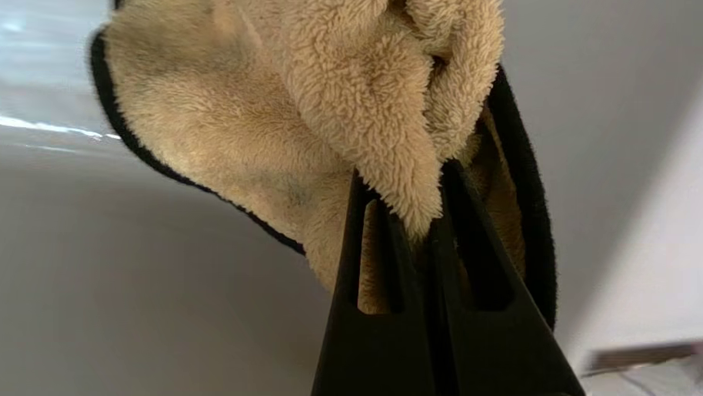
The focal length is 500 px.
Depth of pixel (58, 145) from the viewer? Approx. 22.0 centimeters
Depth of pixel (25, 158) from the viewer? Approx. 21.7 centimeters
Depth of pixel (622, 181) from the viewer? Approx. 24.5 centimeters
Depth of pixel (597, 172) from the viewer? Approx. 24.0 centimeters
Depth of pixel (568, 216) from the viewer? Approx. 24.5 centimeters
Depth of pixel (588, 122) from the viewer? Approx. 22.8 centimeters
